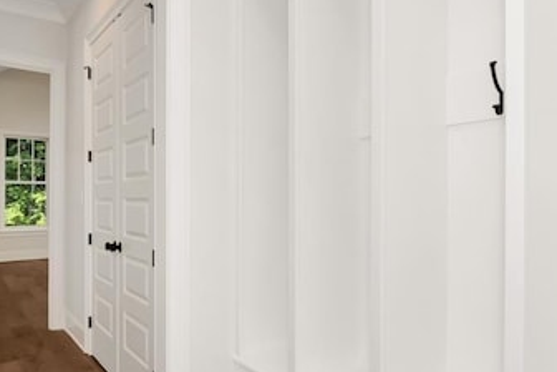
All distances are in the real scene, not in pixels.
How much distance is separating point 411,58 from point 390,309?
0.82 m

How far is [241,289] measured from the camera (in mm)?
2041

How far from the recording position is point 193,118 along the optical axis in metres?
2.01

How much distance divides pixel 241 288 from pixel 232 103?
848 mm

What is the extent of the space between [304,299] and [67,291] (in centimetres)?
312

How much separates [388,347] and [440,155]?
26.7 inches

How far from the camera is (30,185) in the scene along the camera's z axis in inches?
335

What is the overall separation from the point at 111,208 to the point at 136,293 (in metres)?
0.70

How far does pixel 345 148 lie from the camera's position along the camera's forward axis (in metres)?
1.88

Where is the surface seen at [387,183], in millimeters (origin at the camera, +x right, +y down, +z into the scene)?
(341, -6, 1361)

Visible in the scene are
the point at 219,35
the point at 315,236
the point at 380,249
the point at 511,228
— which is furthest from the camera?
the point at 219,35

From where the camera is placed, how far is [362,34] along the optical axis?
77.0 inches

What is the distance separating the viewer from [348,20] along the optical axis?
1.90 meters

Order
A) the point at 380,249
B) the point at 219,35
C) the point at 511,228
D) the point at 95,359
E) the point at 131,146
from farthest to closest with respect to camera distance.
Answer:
the point at 95,359, the point at 131,146, the point at 219,35, the point at 380,249, the point at 511,228

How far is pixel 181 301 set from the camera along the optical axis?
6.39ft

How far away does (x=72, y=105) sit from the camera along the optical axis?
159 inches

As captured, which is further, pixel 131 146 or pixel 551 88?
pixel 131 146

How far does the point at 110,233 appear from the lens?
10.4 feet

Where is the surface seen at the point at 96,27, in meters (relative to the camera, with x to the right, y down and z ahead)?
(-1.33, -1.17, 3.48)

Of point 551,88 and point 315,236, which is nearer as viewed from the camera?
point 551,88

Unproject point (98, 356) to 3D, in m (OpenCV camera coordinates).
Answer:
(-1.30, 1.25, 3.34)

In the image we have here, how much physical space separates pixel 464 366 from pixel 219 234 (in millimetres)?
1156
